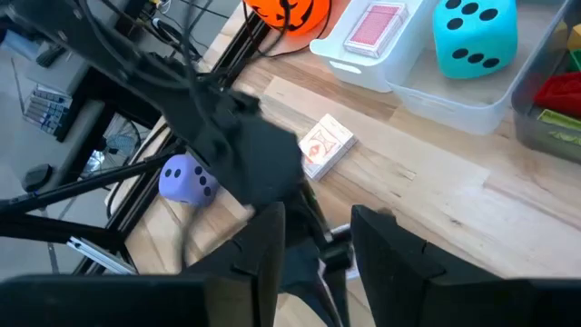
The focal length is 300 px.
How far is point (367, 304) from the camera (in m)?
0.364
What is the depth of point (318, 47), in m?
0.469
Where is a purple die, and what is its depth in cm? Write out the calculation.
Location: (188, 185)
Edge pixels: (162, 168), (215, 195)
Size in pixels = √((215 - 162)² + (195 - 168)²) = 59 px
True size ≈ 10.8 cm
Depth = focal length × true size / size in pixels = 300 × 10.8 / 59 = 54.9 cm
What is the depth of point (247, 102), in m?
0.283
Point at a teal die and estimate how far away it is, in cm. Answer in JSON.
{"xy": [475, 23], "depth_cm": 32.5}
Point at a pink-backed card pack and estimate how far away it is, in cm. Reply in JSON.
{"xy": [379, 23], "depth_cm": 48.1}
